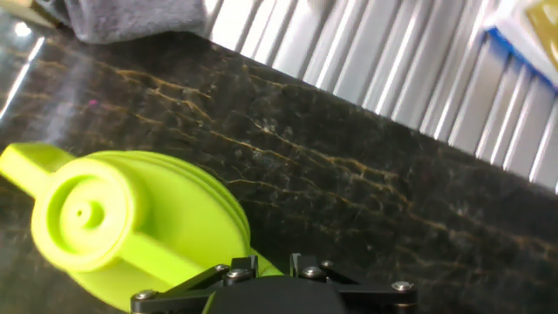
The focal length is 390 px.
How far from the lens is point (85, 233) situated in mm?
279

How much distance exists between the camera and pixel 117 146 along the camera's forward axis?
43.9 centimetres

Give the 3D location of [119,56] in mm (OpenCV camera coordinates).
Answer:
(-182, -109, 444)

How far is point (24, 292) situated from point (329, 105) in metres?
0.39

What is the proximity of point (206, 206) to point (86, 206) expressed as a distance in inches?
3.32

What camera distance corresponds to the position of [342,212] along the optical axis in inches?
18.47

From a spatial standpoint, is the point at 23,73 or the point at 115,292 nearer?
the point at 115,292

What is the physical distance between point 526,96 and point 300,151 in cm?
30.5

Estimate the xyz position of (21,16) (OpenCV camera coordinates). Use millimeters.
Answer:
(-284, -150, 430)

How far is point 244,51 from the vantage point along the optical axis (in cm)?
46.4

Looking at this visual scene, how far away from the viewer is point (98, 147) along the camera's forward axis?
1.433 ft

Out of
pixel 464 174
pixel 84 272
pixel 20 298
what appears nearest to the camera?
pixel 84 272

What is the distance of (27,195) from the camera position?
425 millimetres

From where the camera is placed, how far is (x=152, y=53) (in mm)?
448

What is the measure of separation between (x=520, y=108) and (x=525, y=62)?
61 millimetres

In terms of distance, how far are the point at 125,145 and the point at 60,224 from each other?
16.6 centimetres

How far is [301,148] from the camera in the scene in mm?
466

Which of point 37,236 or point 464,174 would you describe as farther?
point 464,174

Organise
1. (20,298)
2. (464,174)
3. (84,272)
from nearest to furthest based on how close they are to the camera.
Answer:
(84,272)
(20,298)
(464,174)

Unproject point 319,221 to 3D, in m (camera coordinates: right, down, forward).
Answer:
(0.045, 0.081, 0.465)

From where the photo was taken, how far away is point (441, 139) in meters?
0.49

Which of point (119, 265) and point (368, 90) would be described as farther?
point (368, 90)

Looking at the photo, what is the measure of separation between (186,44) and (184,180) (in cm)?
20.7
